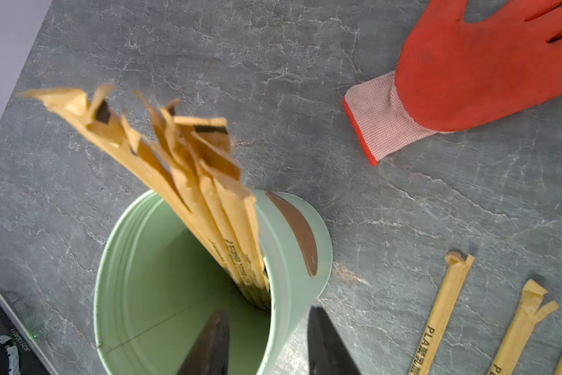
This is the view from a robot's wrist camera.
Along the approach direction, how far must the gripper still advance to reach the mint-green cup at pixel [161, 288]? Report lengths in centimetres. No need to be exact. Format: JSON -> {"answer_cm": 7}
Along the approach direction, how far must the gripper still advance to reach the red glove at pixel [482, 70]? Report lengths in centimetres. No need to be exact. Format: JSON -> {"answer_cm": 17}
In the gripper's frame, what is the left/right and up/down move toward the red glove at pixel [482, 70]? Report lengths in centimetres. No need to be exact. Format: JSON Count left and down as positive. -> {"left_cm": -17, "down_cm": -5}
